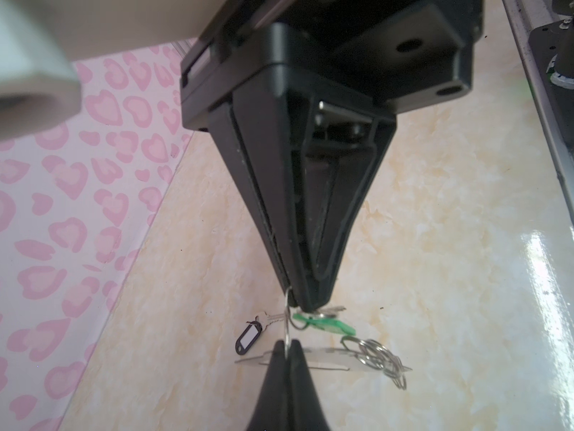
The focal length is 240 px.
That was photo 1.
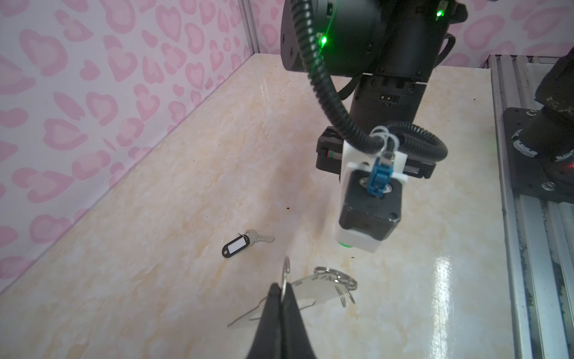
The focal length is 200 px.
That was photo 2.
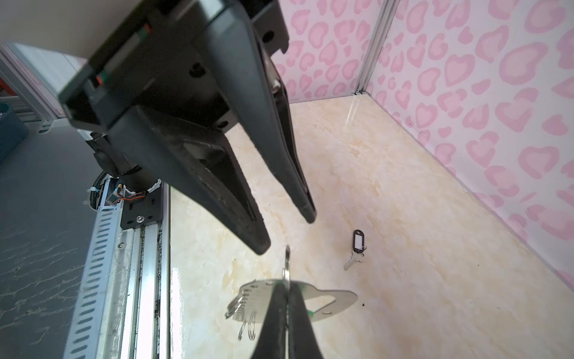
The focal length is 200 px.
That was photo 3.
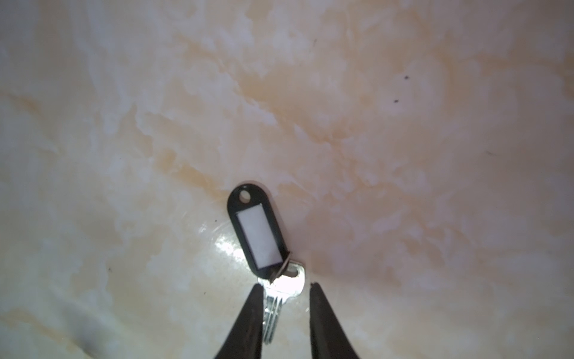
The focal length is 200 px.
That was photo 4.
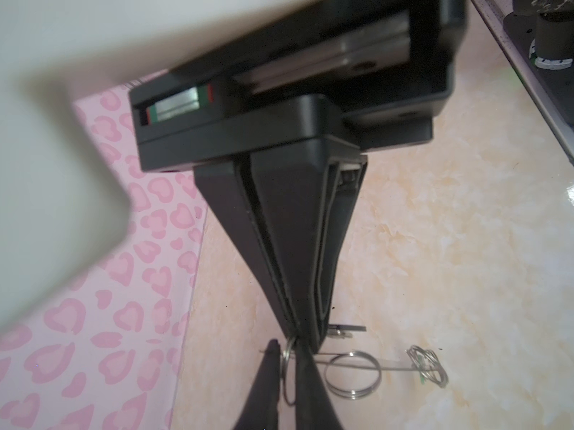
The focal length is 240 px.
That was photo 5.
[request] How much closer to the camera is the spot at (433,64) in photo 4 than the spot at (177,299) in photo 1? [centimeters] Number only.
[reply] 35.1
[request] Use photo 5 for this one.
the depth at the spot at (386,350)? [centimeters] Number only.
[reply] 31.2
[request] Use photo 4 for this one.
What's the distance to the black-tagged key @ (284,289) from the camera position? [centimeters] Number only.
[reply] 10.9
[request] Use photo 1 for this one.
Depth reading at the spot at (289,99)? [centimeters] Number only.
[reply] 6.5
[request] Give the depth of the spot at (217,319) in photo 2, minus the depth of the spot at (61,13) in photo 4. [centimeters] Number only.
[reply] 18.4
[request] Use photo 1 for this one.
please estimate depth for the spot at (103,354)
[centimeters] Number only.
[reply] 45.5
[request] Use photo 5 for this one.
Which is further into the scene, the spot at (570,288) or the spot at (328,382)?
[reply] spot at (328,382)
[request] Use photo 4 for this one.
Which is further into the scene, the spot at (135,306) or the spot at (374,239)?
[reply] spot at (135,306)
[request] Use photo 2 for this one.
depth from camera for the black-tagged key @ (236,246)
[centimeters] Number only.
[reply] 33.2
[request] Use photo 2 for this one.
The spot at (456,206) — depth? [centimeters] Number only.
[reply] 31.4
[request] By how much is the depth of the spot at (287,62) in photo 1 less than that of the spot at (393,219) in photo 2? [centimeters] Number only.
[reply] 5.3
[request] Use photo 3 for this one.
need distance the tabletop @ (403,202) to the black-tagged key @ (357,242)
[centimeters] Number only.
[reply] 17.1
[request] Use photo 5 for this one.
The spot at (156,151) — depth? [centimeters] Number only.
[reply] 8.0
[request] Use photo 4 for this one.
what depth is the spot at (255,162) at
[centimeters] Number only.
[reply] 10.0
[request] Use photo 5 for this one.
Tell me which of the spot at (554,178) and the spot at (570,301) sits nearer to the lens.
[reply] spot at (570,301)
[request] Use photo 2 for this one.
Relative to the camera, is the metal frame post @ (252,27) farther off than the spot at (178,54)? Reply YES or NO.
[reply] YES
